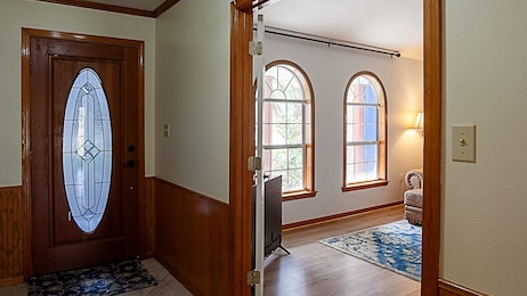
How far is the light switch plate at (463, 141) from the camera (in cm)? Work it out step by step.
Endpoints: (463, 125), (463, 162)
Actual size ~ 11.7 cm
Size in pixels = 162 - 125 = 37 px
Focal length ~ 380 px
Depth = focal length * actual size / size in pixels = 380 * 11.7 / 37 = 120.2 cm
